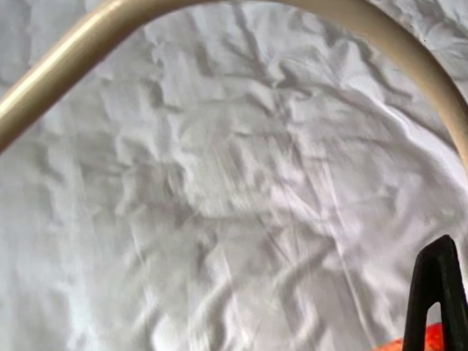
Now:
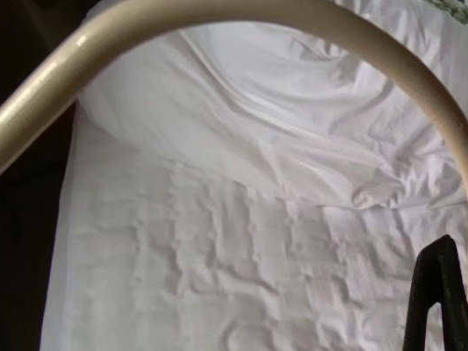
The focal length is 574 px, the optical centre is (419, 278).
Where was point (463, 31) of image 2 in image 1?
out of view
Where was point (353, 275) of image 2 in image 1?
[170, 78]
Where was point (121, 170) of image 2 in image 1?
out of view
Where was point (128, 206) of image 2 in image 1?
out of view
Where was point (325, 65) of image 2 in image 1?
out of view
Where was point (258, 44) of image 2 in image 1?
out of view
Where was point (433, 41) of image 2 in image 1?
out of view
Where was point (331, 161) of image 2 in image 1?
out of view
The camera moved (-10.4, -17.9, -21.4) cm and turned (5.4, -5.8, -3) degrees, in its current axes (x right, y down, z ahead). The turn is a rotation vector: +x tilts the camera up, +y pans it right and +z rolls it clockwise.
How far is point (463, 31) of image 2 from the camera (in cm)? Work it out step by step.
Match in image 1: out of view, so can't triangulate
Depth ≈ 86.4 cm
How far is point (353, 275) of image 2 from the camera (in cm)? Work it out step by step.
Match in image 1: (170, 78)
Lens distortion: small
With the camera's turn undone = (170, 78) rotated by (-5.4, 5.8, 3) degrees = (251, 133)
Disparity in y = 133 − 275 = -142 px
Pixels from centre = 133 − 278 = -145 px
Depth = (focal length × move down − pixels from centre × move ahead) / disparity = (574 × (-17.9) − (-145) × (-21.4)) / (-142) = (-10274.6 − 3103) / (-142) = -13377.6 / (-142) = 94.2 cm
